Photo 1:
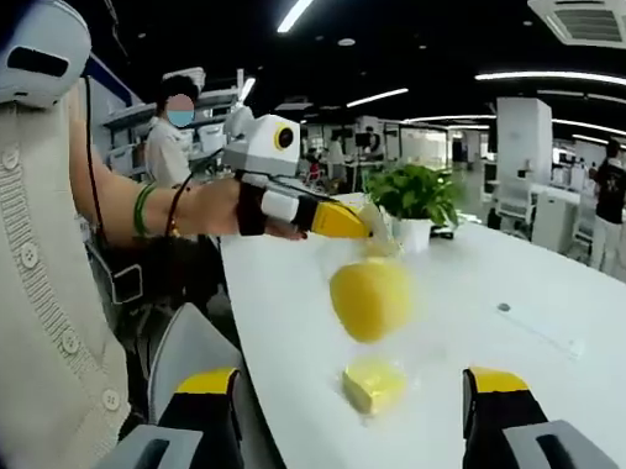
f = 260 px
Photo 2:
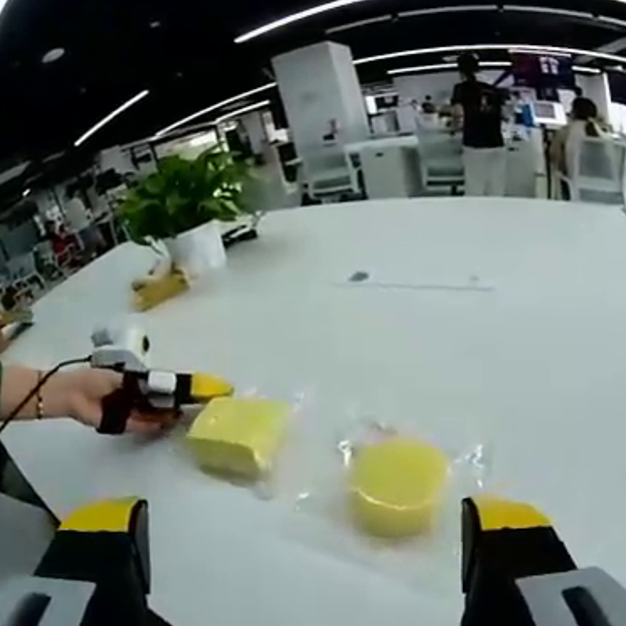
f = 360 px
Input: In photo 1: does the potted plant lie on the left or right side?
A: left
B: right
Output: B
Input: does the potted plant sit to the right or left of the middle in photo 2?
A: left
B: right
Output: A
